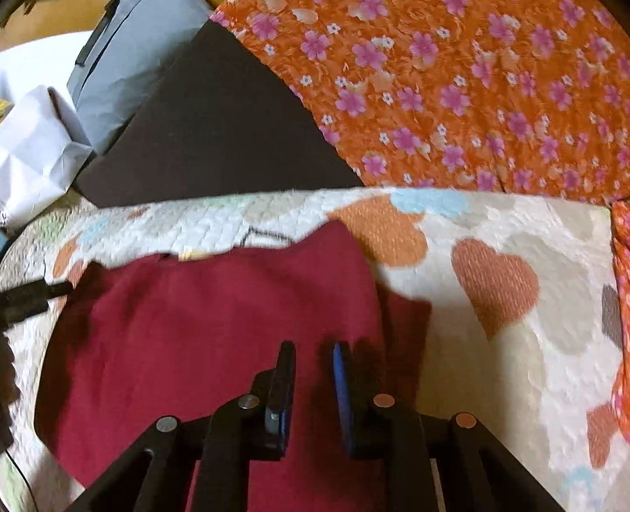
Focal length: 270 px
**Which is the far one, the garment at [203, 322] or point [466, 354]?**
The garment at [203, 322]

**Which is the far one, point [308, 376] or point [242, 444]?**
Point [308, 376]

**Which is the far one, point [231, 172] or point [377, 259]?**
Point [231, 172]

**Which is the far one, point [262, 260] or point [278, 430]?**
Point [262, 260]

